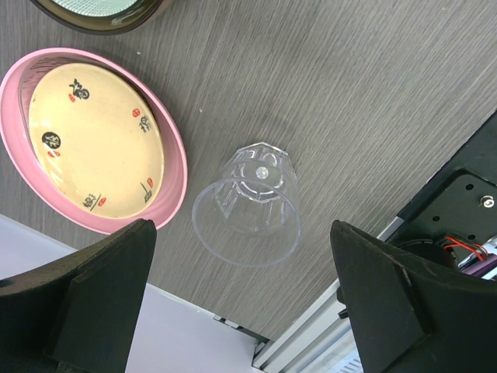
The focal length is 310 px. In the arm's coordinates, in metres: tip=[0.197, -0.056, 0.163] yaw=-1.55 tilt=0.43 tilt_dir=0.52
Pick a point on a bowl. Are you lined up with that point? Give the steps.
Bowl: at (21, 79)
Going straight down, the gripper lands at: (278, 129)
Error right in the image ≈ -0.233 m
Error up in the image ≈ 0.041 m
Image right, in the arm's axes = (cos(yaw), sin(yaw)) = (cos(-1.55), sin(-1.55)) = (0.021, -1.000)
Image up, in the arm's axes = (-sin(yaw), cos(yaw)) = (1.000, 0.021)
Move = error right × image right + error up × image up = -0.233 × (0.021, -1.000) + 0.041 × (1.000, 0.021) = (0.036, 0.234) m
Goal = tip + move = (0.197, -0.056) + (0.036, 0.234) = (0.233, 0.178) m
Distance to move = √(0.036² + 0.234²) = 0.237 m
Lined up (within 0.02 m)? 0.237 ≥ 0.02, so no
